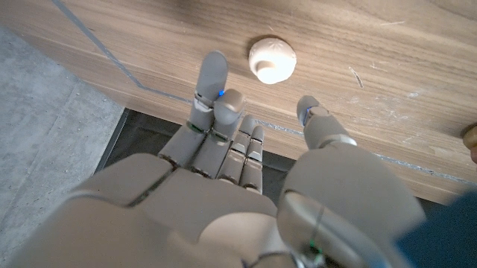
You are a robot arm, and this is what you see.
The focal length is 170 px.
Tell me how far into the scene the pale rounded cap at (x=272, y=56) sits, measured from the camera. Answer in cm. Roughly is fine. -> About 16 centimeters
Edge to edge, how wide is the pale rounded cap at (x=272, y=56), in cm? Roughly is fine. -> About 5 centimeters
